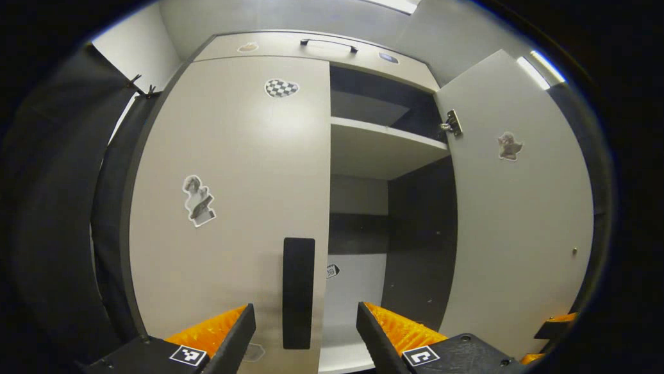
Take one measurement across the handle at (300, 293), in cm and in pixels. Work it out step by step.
Physical size ~ 2.9 cm
Edge pixels: (282, 293), (313, 294)
Apparent size = sqrt((313 - 282)**2 + (294 - 293)**2) = 31 px
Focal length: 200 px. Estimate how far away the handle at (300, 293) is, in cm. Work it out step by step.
Depth = focal length * physical size / apparent size = 200 * 2.9 / 31 = 18.7 cm
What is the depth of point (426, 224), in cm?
39.6
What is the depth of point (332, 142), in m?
0.319
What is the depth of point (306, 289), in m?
0.184
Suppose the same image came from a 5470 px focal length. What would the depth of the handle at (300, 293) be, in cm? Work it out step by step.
Depth = focal length * physical size / apparent size = 5470 * 2.9 / 31 = 511.7 cm
